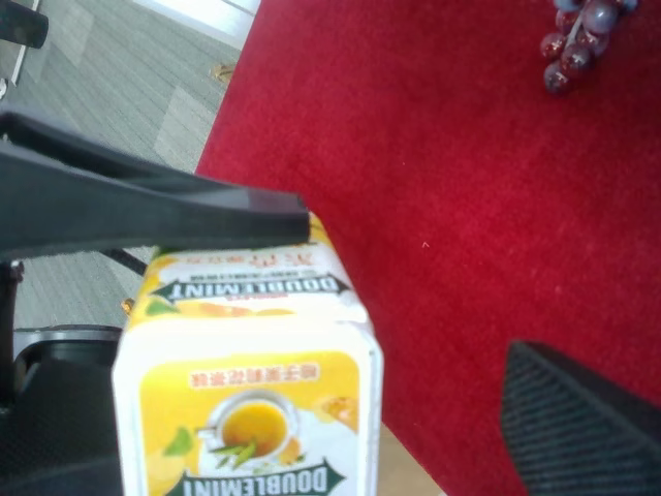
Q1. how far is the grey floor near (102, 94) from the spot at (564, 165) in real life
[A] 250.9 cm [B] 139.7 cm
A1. [A]

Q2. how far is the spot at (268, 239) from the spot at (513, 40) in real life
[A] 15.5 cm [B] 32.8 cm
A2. [B]

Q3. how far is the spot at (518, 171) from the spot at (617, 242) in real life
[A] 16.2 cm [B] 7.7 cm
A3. [B]

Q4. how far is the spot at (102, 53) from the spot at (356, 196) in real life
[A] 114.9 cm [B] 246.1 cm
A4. [B]

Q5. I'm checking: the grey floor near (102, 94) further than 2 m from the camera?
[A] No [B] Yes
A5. [B]

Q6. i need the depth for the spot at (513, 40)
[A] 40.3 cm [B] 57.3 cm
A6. [A]

